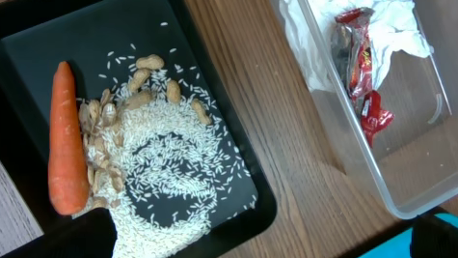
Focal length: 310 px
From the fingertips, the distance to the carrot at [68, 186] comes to 24.3 centimeters.
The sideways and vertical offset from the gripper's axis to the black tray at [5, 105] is 22.8 centimeters to the left and 4.0 centimeters down.
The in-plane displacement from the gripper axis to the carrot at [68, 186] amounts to 16.9 centimeters to the left and 10.1 centimeters down.
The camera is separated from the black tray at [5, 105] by 27.3 centimeters.
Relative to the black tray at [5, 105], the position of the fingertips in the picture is lower.
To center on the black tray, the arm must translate left.
